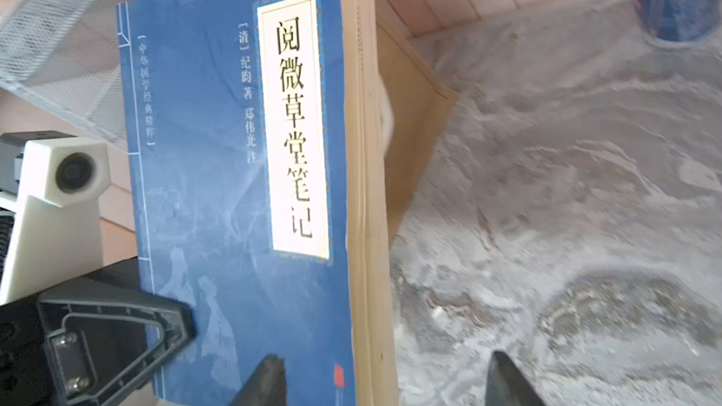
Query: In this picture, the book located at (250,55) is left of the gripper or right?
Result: Left
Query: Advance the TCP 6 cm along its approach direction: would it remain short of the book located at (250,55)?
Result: Yep
